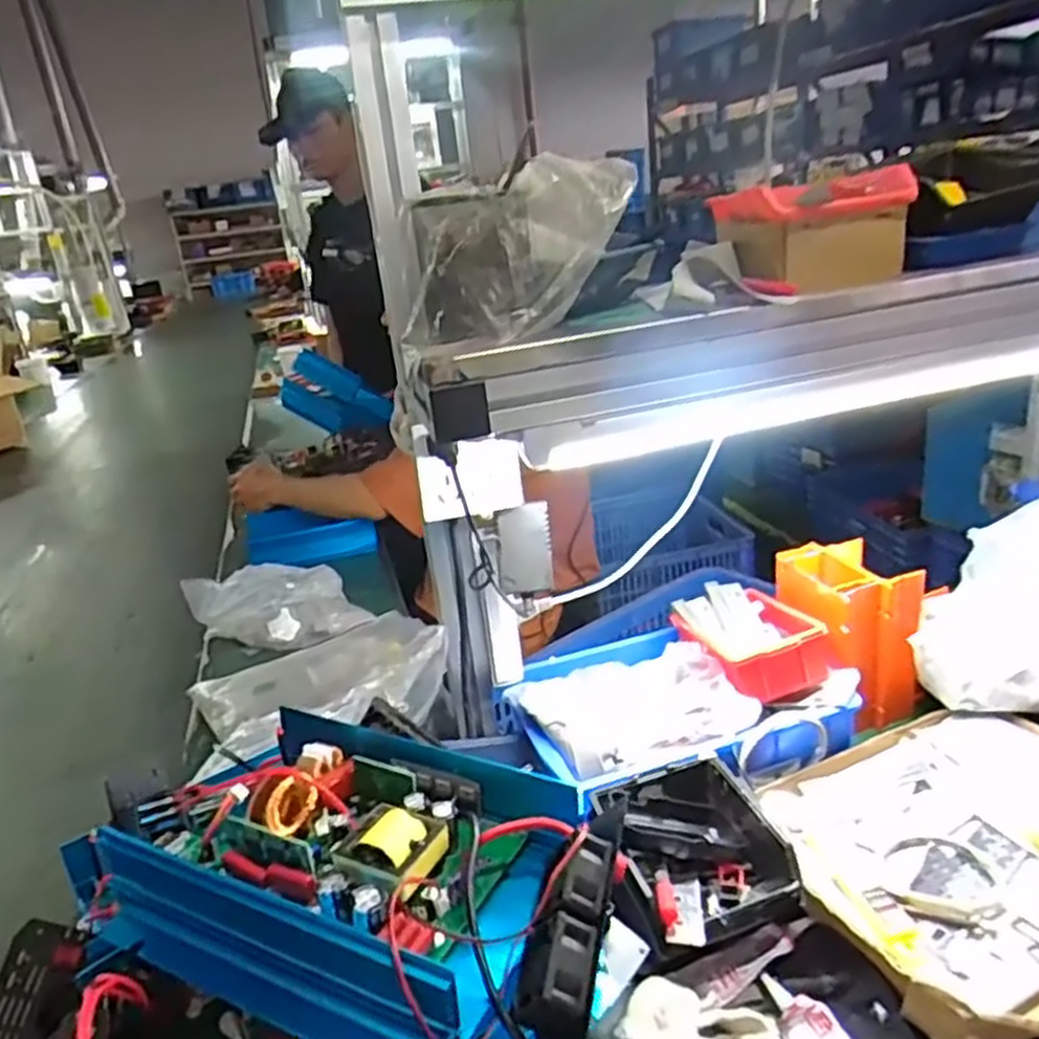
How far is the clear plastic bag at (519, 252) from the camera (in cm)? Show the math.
Opposite edges: (407, 208), (626, 208)
Real span ≈ 15.2 cm
Span in pixels = 626 - 407 = 219 px
Focal length ≈ 810 px
Distance from the camera = focal length × real span / span in pixels = 810 × 15.2 / 219 = 56.2 cm
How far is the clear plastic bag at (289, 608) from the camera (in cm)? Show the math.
Opposite edges: (190, 612), (372, 614)
Real span ≈ 26.5 cm
Span in pixels = √((372 - 190)² + (614 - 612)²) = 182 px
Distance from the camera = focal length × real span / span in pixels = 810 × 26.5 / 182 = 117.9 cm
